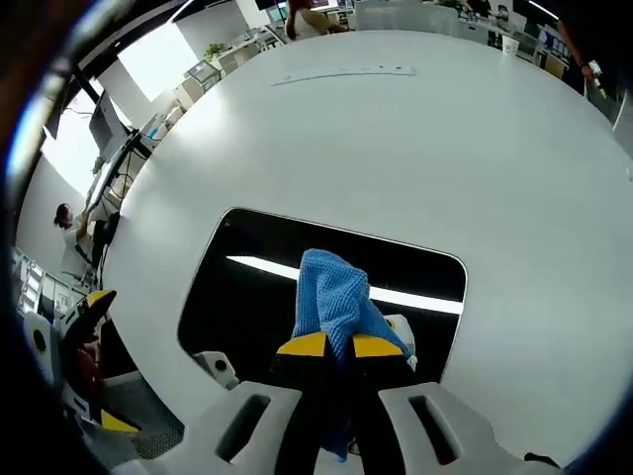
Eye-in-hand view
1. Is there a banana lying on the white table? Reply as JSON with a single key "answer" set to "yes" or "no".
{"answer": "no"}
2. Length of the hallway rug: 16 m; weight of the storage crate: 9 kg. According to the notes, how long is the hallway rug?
16 m
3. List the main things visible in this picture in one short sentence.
There is a white table, a glossy black panel, a blue cloth, gripper jaws with yellow tips, a white cup, some people and office furniture.
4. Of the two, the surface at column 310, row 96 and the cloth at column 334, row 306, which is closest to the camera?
The cloth at column 334, row 306.
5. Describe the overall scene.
A gripper with yellow-tipped jaws holds a blue cloth over a shiny black panel with rounded corners on a white table. The wide-angle view shows an office around the table, with desks, screens and a few people in the background.
